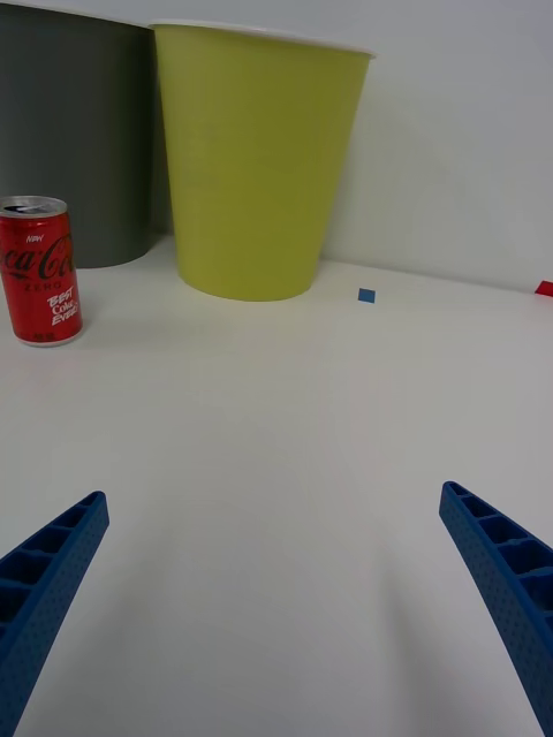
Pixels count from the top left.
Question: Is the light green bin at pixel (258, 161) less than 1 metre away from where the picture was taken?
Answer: Yes.

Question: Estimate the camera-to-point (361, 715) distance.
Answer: Somewhere near 0.167 metres.

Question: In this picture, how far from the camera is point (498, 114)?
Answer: The depth is 0.493 metres.

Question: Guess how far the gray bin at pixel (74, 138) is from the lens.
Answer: The gray bin at pixel (74, 138) sits about 0.420 metres away.

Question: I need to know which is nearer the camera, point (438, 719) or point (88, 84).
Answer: The closer one is point (438, 719).

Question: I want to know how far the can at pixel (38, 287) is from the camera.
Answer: Roughly 0.326 metres from the viewpoint.

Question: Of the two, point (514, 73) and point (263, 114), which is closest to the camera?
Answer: It looks like point (263, 114) is nearer.

